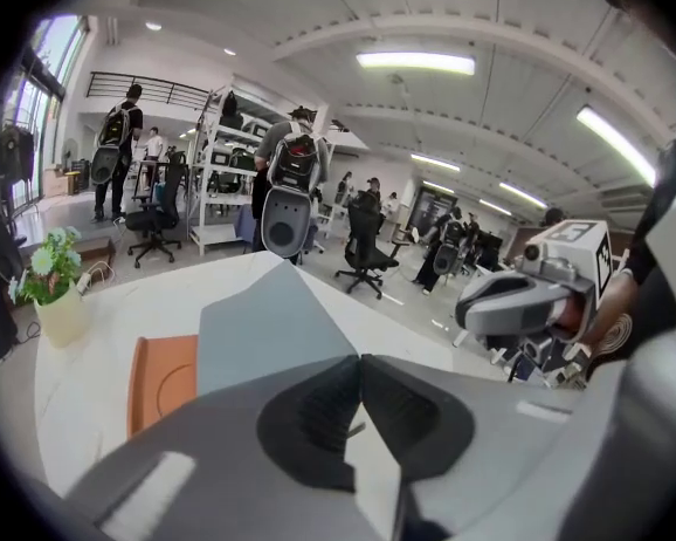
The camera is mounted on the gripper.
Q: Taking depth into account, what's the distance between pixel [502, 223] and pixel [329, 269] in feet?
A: 19.1 ft
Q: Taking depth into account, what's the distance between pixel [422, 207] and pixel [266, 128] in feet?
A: 17.0 ft
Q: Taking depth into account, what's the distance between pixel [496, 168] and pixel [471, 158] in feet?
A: 2.0 ft
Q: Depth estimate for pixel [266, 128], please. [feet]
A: 5.9 ft
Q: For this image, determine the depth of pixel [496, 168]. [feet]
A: 9.0 ft
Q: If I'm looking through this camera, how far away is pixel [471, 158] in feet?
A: 9.8 ft
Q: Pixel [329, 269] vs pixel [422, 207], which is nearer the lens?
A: pixel [329, 269]
